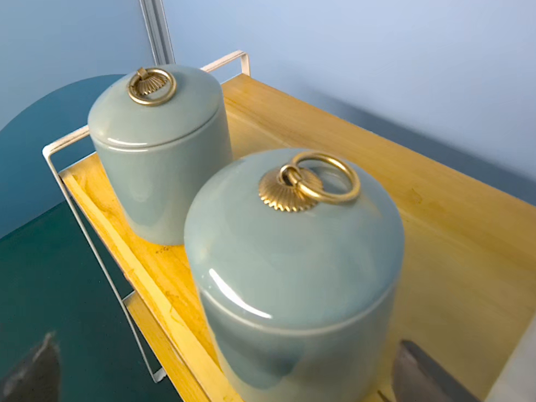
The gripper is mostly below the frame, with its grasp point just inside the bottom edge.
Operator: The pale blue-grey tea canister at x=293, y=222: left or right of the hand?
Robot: right
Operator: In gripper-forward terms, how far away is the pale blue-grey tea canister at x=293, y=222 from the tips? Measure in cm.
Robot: approximately 3.4 cm
